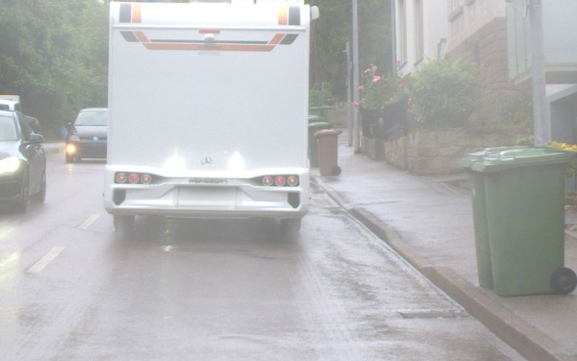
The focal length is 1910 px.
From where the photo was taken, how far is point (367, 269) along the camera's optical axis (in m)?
17.8

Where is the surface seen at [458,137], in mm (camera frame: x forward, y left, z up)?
(36601, -3254, 813)

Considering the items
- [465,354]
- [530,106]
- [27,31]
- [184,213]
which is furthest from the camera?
[27,31]

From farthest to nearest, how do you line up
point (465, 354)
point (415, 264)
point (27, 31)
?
point (27, 31) > point (415, 264) > point (465, 354)

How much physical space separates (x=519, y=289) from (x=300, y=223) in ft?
21.9

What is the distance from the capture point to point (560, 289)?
14001 mm

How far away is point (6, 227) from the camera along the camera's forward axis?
2315 centimetres

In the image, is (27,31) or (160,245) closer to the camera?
(160,245)

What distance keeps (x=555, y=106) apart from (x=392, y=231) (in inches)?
609

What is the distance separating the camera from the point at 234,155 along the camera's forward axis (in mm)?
20430

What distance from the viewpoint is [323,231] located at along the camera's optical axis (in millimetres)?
20692

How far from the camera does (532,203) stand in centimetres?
1398

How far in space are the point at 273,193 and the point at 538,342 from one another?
876 cm

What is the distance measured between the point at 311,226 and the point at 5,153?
23.1 feet

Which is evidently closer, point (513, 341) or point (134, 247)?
point (513, 341)

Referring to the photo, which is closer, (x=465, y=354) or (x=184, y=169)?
(x=465, y=354)

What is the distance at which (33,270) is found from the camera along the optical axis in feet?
56.6

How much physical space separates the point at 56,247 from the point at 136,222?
1124 millimetres

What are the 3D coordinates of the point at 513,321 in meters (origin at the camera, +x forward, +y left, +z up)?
(12.79, -1.49, -0.93)

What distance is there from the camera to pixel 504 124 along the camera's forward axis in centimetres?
3697

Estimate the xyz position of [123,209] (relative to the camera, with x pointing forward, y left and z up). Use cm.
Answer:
(2033, 175, -31)

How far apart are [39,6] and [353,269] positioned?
3899cm

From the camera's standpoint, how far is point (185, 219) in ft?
67.0
